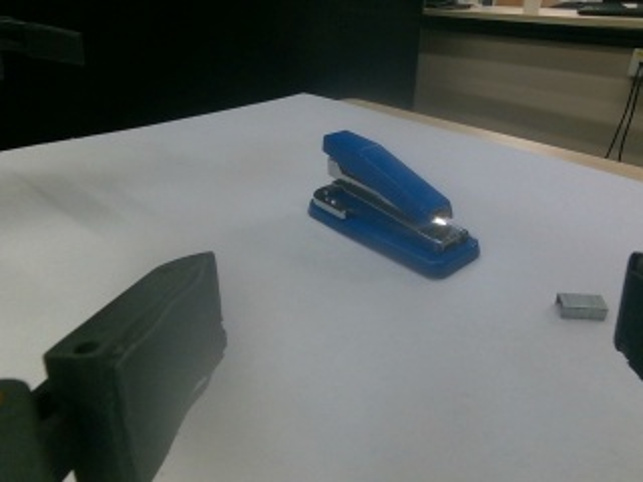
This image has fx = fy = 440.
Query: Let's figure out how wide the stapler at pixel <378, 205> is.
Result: 5.6 cm
